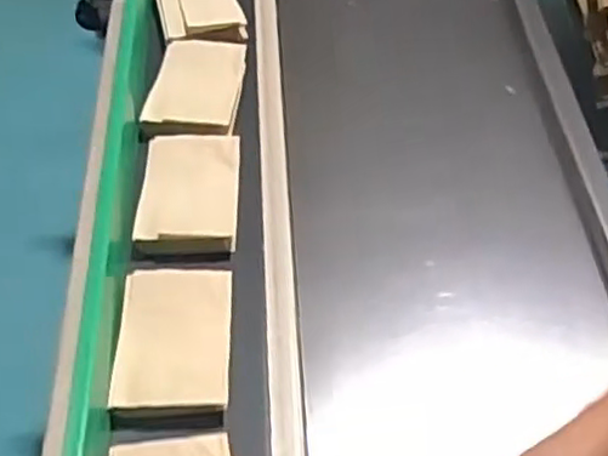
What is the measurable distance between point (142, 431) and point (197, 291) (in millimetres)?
99

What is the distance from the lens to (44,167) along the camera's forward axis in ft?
7.967

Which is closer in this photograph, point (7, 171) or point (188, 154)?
point (188, 154)

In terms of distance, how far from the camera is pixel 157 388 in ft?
1.688

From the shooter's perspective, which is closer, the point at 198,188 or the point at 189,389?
the point at 189,389

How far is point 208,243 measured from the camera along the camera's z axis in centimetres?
59.9

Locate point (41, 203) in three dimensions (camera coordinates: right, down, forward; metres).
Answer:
(-0.796, -0.076, 2.465)

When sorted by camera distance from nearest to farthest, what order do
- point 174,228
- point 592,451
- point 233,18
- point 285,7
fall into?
point 592,451, point 174,228, point 233,18, point 285,7

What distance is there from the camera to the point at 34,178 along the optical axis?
242.5 cm

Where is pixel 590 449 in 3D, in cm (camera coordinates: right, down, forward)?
(13.0, 10.0, 36.0)

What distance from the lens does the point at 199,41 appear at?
2.419 feet

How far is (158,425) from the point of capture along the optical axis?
0.529 meters

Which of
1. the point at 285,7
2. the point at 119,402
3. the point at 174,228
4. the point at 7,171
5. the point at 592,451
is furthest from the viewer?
the point at 7,171

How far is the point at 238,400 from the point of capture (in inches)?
22.20

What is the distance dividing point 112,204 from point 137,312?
102 millimetres

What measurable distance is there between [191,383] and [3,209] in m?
2.120

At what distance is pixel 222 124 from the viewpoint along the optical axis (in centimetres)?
67.1

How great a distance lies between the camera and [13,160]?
2.389m

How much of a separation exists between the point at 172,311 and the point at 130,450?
0.104 metres

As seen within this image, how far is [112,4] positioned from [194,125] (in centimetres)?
23.6

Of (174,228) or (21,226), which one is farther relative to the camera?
(21,226)

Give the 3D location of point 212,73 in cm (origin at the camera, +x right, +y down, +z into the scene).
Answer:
(-8.0, -13.7, 71.2)

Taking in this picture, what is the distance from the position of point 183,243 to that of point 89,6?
36.6cm
